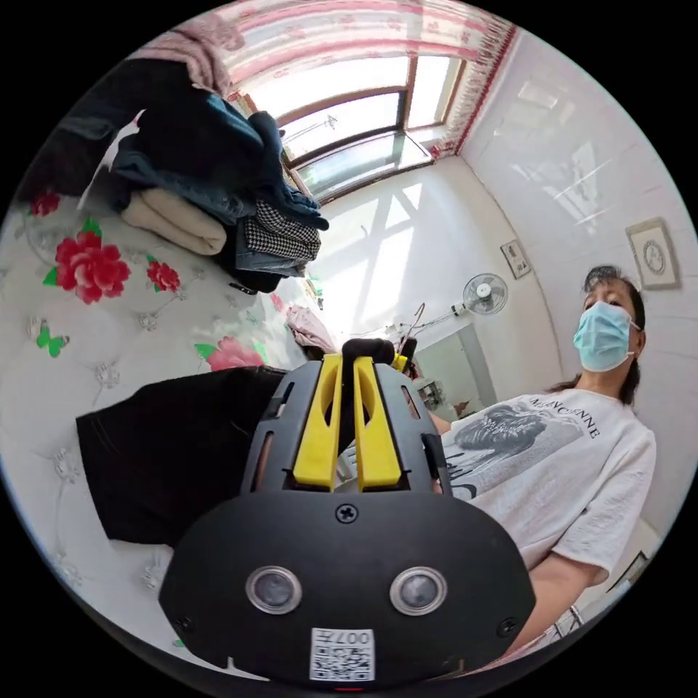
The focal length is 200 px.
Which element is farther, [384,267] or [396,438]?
[384,267]

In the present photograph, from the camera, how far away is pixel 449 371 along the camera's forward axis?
2.205 meters

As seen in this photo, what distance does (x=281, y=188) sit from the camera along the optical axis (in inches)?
12.63

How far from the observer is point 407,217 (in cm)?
189.7

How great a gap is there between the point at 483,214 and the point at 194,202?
2815 mm

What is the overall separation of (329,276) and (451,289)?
52.44 inches

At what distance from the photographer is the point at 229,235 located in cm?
42.9

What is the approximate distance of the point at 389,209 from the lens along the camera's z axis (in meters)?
1.888

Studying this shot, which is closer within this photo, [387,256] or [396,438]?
[396,438]

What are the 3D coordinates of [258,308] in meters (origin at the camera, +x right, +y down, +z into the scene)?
(-0.310, -0.157, 0.638)

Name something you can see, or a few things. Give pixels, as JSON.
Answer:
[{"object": "black short sleeve", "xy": [167, 451]}, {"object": "floral bed cover", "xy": [87, 327]}, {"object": "window", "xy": [349, 131]}, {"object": "white printed T-shirt", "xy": [552, 465]}]

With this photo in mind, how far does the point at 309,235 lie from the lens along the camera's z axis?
56.3 cm

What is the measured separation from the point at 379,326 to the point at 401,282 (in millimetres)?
531

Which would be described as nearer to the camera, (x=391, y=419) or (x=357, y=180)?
(x=391, y=419)

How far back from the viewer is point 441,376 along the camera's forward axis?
2.225 meters

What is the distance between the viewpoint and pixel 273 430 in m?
0.074

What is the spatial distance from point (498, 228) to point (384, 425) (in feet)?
9.572

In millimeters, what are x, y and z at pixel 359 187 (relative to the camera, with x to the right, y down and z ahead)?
(91, -1708, 1669)
